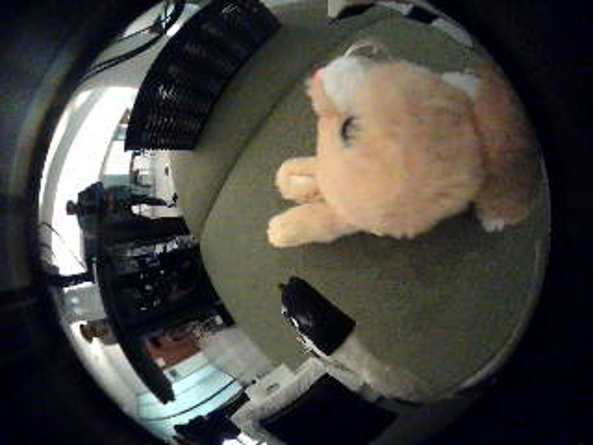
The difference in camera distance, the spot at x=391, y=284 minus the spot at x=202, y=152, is -13 cm.
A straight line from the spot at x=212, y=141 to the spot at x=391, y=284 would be 32 cm long.
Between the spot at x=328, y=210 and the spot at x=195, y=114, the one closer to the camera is the spot at x=328, y=210.
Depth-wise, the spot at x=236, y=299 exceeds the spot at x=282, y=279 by 7 cm.
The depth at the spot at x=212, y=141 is 21 cm.
